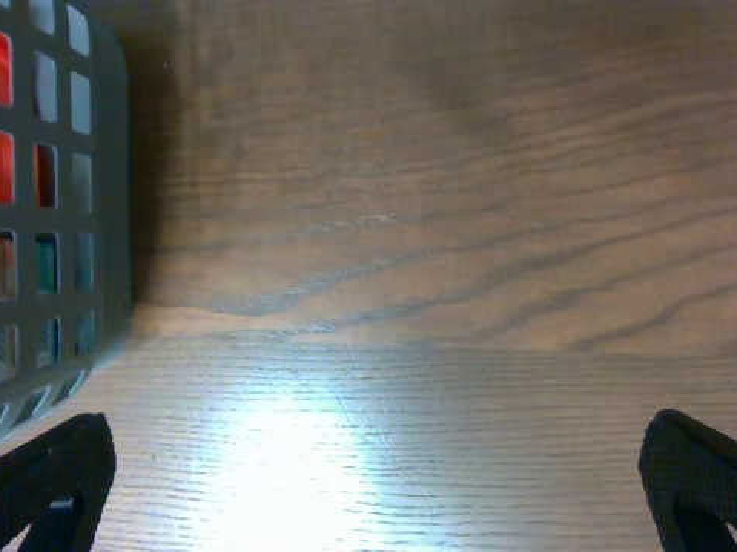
[request] How far away from the viewer does the point at (272, 367) sit? No need to be exact.
[reply] 0.27 meters
[request] Is the soft white glare near (284, 437) in excess of 0.5 meters from the lens? (Y/N)
[reply] N
[request] How far is the point at (274, 249) from me, looking through this camera? No need to be exact.
[reply] 0.27 meters
